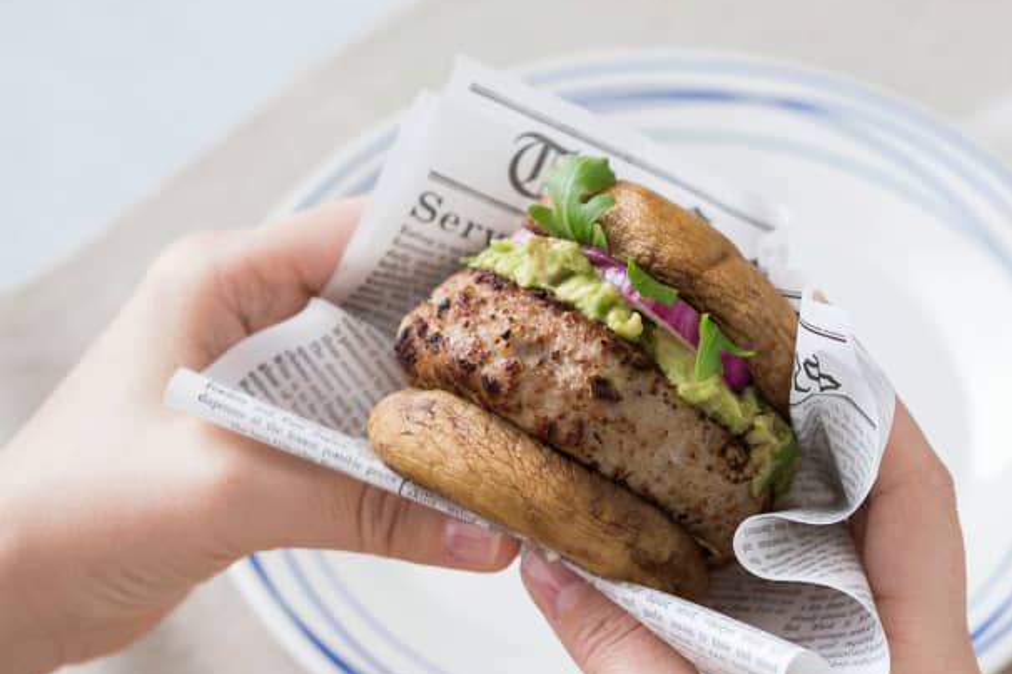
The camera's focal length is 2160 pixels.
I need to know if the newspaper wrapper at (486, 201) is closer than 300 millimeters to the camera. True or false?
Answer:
false
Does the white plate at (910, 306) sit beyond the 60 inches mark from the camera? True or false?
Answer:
false
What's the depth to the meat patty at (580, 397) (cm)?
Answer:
approximately 48.5 centimeters
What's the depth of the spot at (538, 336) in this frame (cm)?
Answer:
approximately 49.1 centimeters
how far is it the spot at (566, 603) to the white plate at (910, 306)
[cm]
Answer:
approximately 18.4 centimeters
